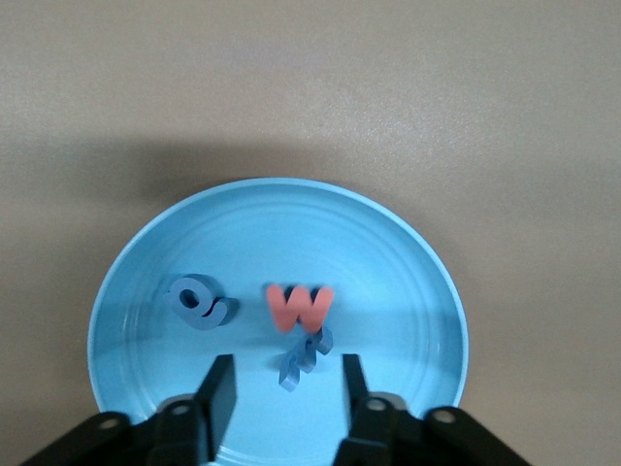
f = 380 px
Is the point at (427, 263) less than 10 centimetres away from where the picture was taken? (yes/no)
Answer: No.
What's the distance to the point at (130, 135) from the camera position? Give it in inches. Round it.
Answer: Roughly 8 inches.
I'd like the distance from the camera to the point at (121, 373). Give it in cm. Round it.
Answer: Roughly 20 centimetres.
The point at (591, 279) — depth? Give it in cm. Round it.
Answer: Roughly 21 centimetres.
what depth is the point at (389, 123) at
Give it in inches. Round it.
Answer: Roughly 8 inches.
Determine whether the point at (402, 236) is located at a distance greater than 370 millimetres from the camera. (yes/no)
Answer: No.
